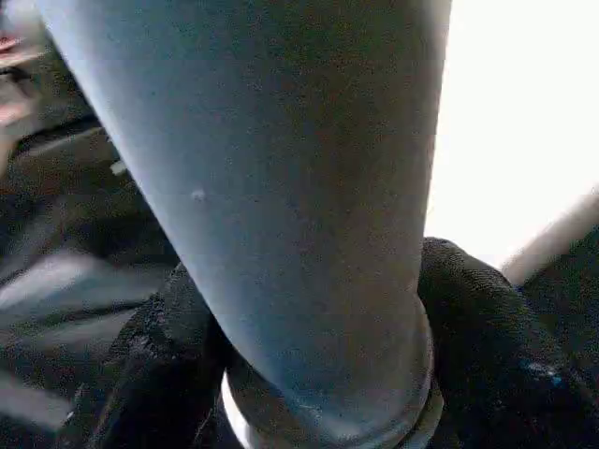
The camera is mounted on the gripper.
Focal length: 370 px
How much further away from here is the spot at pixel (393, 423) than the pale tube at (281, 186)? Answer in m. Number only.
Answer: 0.036
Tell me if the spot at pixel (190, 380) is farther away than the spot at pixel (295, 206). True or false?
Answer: true
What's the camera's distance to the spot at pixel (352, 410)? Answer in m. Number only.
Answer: 0.078
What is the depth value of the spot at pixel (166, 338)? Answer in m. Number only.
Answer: 0.068
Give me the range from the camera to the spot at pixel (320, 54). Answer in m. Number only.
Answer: 0.036
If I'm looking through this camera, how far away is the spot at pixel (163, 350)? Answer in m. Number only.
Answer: 0.066
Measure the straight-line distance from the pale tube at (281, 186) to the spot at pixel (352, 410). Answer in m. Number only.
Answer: 0.057
